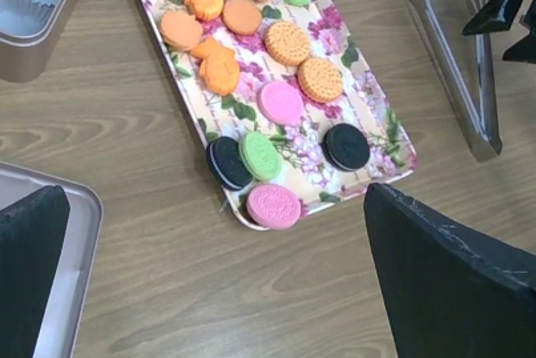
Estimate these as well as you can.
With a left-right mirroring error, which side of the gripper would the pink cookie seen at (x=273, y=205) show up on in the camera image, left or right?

Left.

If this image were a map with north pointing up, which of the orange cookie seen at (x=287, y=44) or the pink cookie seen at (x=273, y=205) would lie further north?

The orange cookie.

